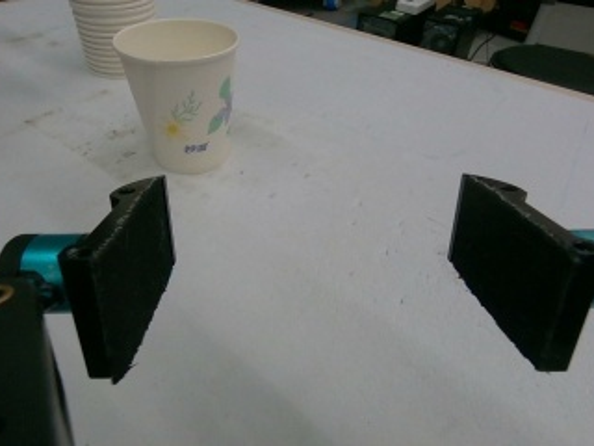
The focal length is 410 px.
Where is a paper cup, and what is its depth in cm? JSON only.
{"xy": [188, 104], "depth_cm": 23.5}
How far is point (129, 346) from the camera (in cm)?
8.5
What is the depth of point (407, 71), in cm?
41.5
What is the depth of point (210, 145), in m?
0.262
